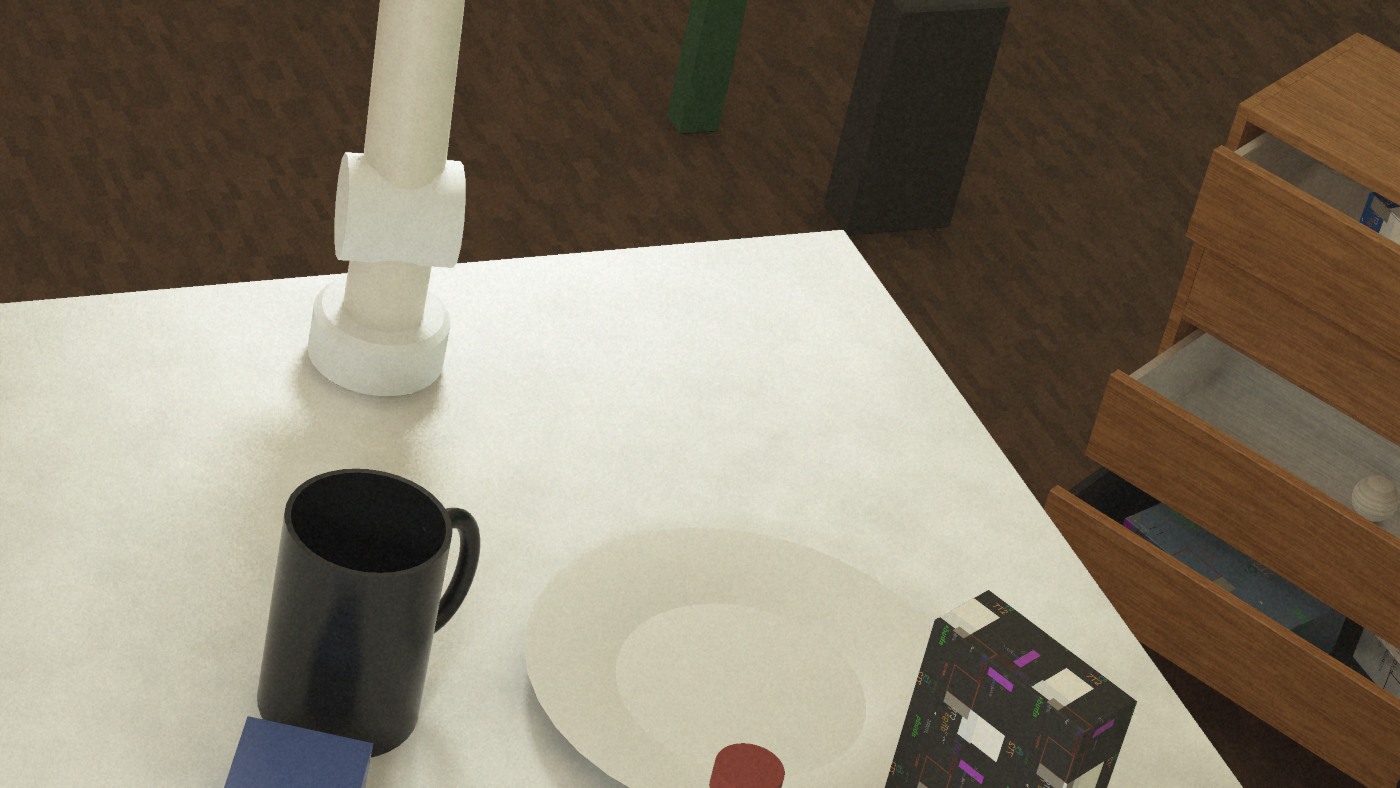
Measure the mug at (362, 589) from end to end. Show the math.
True size ≈ 12.5 cm
Opposite edges: (313, 729), (402, 477)
Apparent size = √((402 - 313)² + (729 - 477)²) = 267 px
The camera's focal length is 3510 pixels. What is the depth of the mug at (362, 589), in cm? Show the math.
Distance from the camera = focal length · true size / apparent size = 3510 · 12.5 / 267 = 164.3 cm
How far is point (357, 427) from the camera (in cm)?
185.7
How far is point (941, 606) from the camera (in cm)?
182.8
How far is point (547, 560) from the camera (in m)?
1.80
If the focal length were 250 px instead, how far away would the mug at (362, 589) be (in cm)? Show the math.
Distance from the camera = focal length · true size / apparent size = 250 · 12.5 / 267 = 11.7 cm
